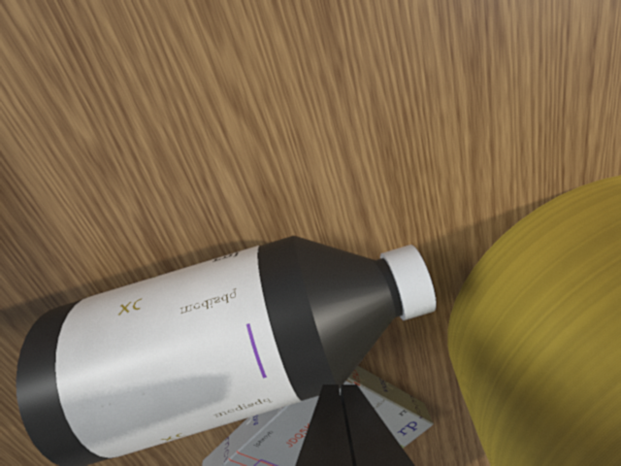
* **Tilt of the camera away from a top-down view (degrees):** 29
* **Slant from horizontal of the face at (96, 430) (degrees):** 6
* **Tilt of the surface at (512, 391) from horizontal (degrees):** 84
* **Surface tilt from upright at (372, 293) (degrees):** 41
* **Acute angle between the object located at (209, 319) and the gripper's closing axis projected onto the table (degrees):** 15
